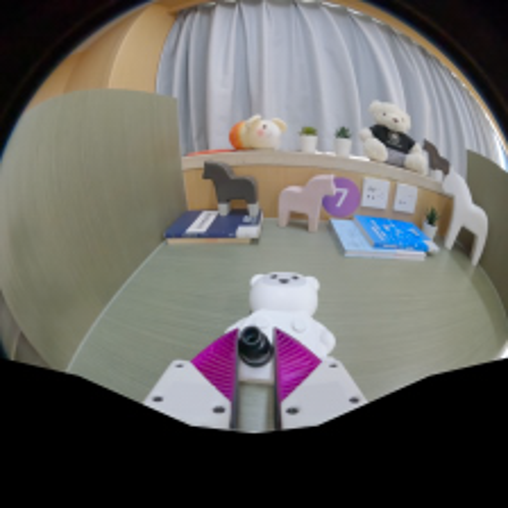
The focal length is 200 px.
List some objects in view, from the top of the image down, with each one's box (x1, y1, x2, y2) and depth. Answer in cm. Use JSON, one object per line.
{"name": "white teddy bear", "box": [358, 100, 426, 175], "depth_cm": 44.3}
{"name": "orange and white plush toy", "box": [229, 116, 288, 150], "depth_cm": 49.2}
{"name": "small potted plant", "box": [299, 127, 318, 154], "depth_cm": 54.3}
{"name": "small potted plant", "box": [336, 127, 352, 156], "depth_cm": 48.6}
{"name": "dark gray horse figurine", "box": [202, 161, 259, 218], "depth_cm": 47.0}
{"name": "pink horse figurine", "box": [279, 175, 336, 231], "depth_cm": 45.2}
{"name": "purple round sign", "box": [322, 177, 361, 218], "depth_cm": 50.3}
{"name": "white wall socket", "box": [361, 177, 390, 209], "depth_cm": 46.9}
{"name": "white wall socket", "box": [392, 184, 417, 213], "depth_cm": 45.0}
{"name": "blue book", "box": [163, 209, 263, 243], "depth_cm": 48.0}
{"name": "blue book", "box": [354, 215, 431, 252], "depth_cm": 42.8}
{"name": "blue book", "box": [329, 220, 426, 261], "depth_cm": 41.4}
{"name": "white bear figurine", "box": [227, 272, 336, 358], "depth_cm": 21.7}

